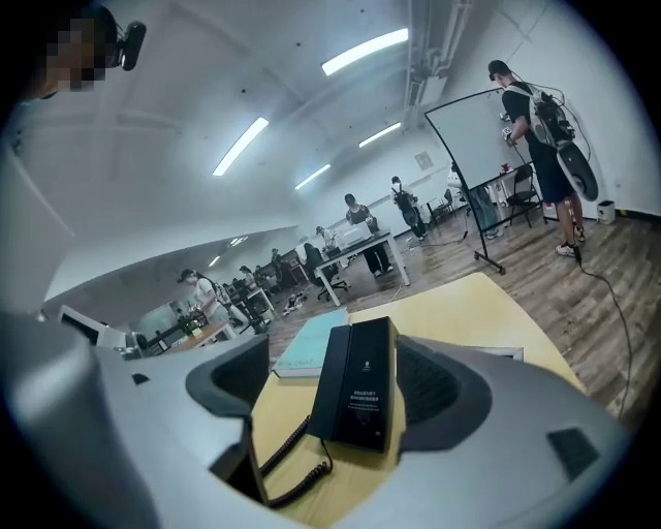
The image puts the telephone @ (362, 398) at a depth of 0.17 m.
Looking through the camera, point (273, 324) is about 3.10 m away.
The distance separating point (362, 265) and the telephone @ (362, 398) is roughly 4.01 m.
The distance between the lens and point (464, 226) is 2.58 m.
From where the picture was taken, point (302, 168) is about 4.14 m away.
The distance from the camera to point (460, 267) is 1.59 m.
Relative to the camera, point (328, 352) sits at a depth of 0.26 m.
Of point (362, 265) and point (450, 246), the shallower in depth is point (450, 246).
